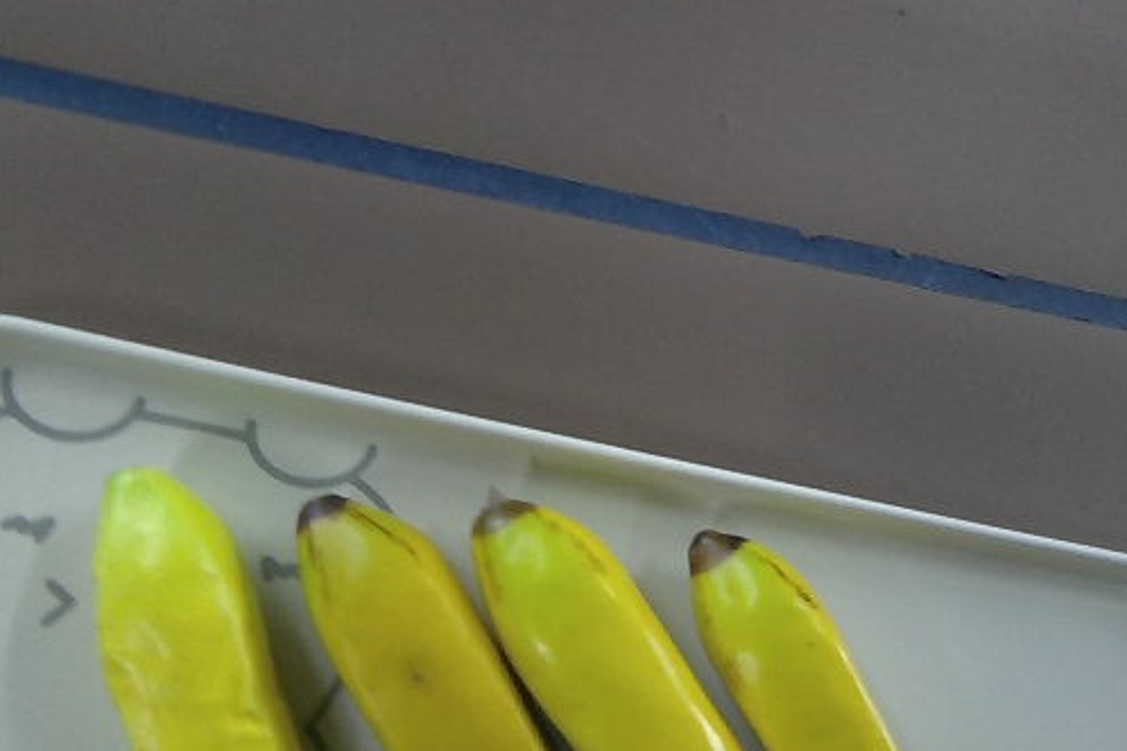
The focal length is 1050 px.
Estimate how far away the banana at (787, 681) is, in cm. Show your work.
Physical span ≈ 2.9 cm
Edge pixels: (743, 709), (845, 646)
Span in the image = √((845 − 743)² + (709 − 646)²) = 120 px
Distance = focal length × physical span ÷ span in the image = 1050 × 2.9 ÷ 120 = 25.4 cm
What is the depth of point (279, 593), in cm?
25.5
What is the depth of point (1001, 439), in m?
0.319
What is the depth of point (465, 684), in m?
0.230
